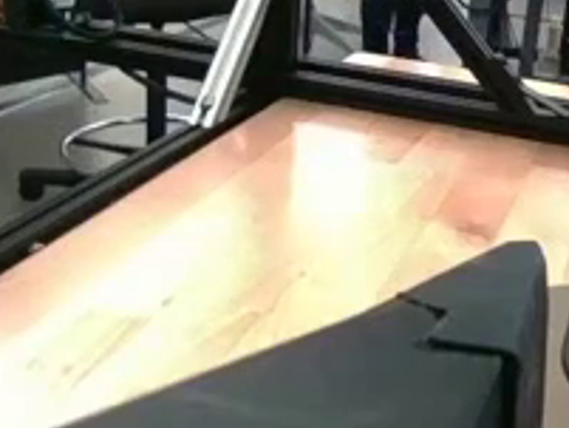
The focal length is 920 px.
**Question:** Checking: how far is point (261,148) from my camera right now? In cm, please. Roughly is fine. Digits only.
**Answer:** 79

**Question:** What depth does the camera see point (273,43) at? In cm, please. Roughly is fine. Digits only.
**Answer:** 92

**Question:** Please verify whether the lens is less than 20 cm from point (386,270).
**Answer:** Nope.

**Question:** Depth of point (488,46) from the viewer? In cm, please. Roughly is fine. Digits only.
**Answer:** 85

